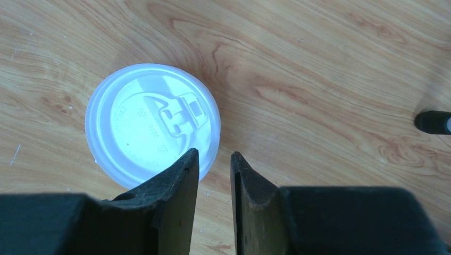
How far are the gripper fingertips from the white lid? In centimetres, please. 5.3 cm
